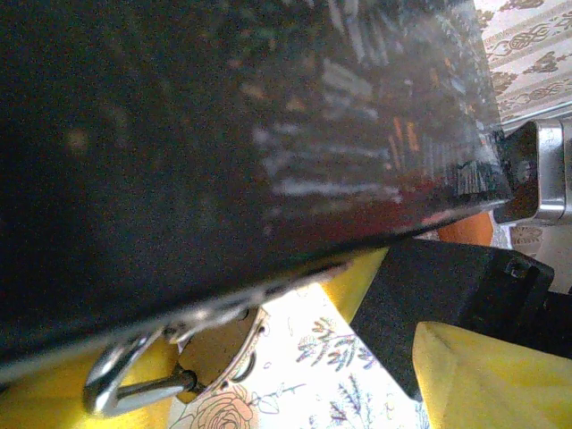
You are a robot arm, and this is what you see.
How far back from the lens is pixel [469, 384]?
a) 6 cm
b) 36 cm
c) 11 cm
d) 20 cm
a) 6 cm
What distance is pixel [346, 372] from the camera at?
a) 17 cm
b) 11 cm
c) 7 cm
a) 17 cm
Pixel [309, 371]: less than 20 cm from camera?
a) Yes
b) No
a) Yes
